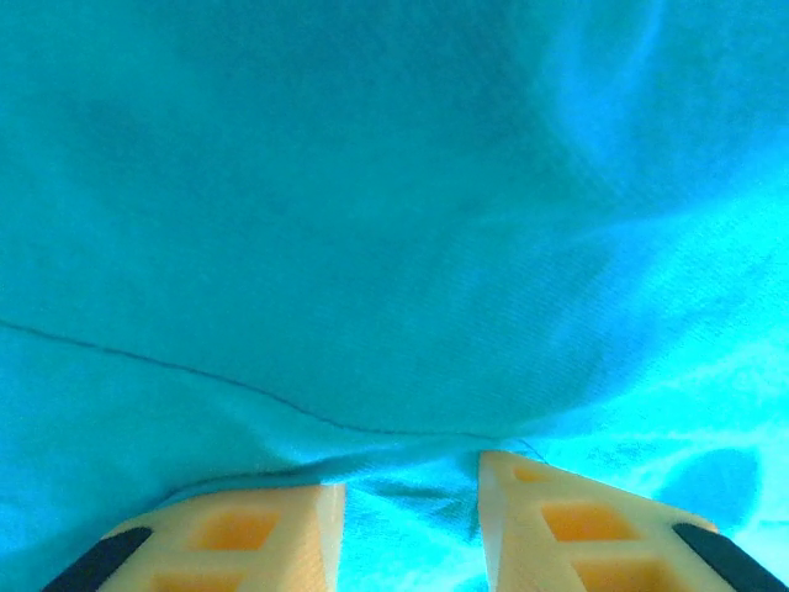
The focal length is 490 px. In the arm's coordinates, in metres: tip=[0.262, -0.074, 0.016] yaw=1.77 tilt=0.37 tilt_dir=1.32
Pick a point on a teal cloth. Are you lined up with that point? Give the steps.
Teal cloth: at (370, 222)
Spot straight below the gripper: (407, 478)
Error right in the picture ≈ -0.003 m
Error up in the picture ≈ 0.052 m
Picture right, in the arm's axes = (cos(yaw), sin(yaw)) = (cos(1.77), sin(1.77)) = (-0.198, 0.980)
Picture up, in the arm's axes = (-sin(yaw), cos(yaw)) = (-0.980, -0.198)
Move = error right * picture right + error up * picture up = -0.003 * (-0.198, 0.980) + 0.052 * (-0.980, -0.198) = (-0.050, -0.013) m
Goal = tip + move = (0.262, -0.074) + (-0.050, -0.013) = (0.212, -0.087) m
Distance to move = sqrt((-0.050)^2 + (-0.013)^2) = 0.052 m
Lined up (within 0.02 m)? 0.052 >= 0.02, so no
